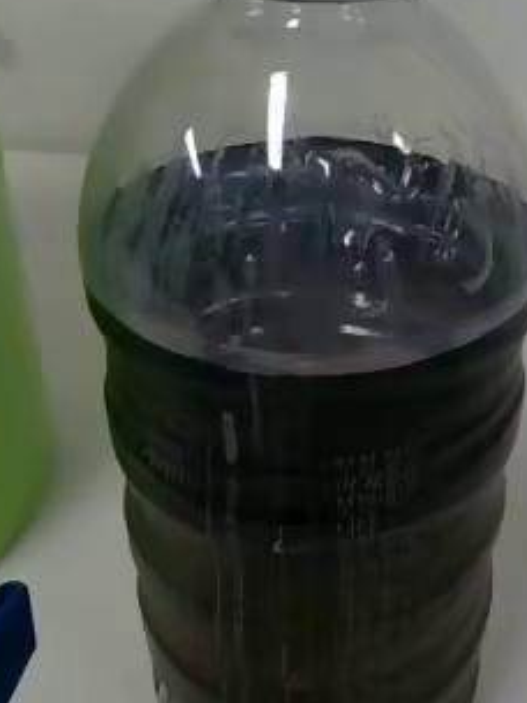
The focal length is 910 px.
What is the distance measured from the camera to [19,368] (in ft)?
0.792

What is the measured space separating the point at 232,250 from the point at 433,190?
2.7 cm

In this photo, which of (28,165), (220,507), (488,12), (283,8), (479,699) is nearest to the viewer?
(283,8)

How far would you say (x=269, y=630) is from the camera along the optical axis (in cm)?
14.4

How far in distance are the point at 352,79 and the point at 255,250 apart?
0.024m

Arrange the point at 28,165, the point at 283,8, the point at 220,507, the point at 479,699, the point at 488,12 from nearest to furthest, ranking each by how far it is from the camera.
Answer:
1. the point at 283,8
2. the point at 220,507
3. the point at 479,699
4. the point at 488,12
5. the point at 28,165

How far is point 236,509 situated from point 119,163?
51mm

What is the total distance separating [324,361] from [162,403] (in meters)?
0.025

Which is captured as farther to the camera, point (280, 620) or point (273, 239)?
point (280, 620)

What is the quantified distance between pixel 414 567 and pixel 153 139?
0.243 feet

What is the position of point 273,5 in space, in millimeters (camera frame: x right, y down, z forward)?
(1, -42, 110)

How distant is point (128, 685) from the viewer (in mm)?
212

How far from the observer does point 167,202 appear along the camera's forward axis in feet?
0.389

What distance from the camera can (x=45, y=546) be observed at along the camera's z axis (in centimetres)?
24.7

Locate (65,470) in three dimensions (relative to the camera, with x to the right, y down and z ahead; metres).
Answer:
(-0.056, 0.034, 0.270)

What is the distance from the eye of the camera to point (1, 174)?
0.231 metres

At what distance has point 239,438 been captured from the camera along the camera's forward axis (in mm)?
122

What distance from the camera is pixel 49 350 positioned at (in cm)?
31.9

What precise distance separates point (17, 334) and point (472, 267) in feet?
0.507

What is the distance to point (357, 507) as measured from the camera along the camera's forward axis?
127mm

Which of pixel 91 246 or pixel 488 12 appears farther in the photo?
pixel 488 12

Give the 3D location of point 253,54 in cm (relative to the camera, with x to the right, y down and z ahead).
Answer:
(-0.1, -3.7, 11.5)

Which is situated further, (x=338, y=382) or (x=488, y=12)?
(x=488, y=12)
